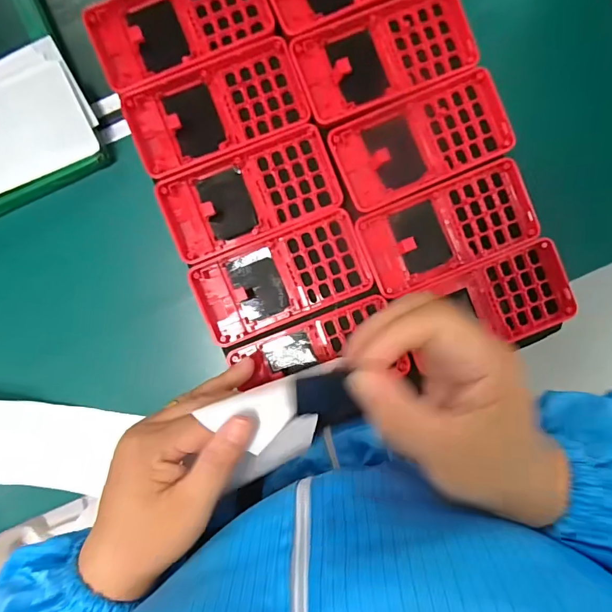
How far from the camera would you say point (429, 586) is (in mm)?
160

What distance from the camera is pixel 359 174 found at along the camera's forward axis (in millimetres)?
302

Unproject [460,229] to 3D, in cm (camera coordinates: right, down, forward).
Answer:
(11.3, -5.6, 29.5)

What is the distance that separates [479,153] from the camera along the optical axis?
29.9 cm

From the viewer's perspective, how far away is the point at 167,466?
8.88 inches

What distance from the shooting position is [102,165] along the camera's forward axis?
0.414 m

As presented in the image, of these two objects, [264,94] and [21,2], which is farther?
[21,2]

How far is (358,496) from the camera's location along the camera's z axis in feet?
0.665

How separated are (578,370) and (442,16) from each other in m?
1.195

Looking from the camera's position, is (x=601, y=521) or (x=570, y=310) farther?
(x=570, y=310)

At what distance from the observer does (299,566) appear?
0.174 metres

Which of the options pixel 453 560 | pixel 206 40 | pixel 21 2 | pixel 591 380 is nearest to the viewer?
pixel 453 560

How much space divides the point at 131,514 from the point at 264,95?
282 millimetres

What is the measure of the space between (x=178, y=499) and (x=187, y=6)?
0.328m

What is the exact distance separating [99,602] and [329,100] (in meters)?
0.337

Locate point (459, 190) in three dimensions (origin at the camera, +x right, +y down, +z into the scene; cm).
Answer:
(11.3, -8.4, 29.8)

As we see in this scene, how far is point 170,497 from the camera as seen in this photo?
0.218m

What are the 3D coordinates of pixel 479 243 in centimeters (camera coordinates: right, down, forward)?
(12.9, -4.6, 29.7)

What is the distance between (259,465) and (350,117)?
0.816ft

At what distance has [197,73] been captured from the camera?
30.9 centimetres

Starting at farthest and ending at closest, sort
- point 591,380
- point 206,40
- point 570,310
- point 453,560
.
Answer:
point 591,380
point 206,40
point 570,310
point 453,560

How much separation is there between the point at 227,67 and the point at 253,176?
0.078 meters

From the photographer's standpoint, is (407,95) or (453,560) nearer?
(453,560)
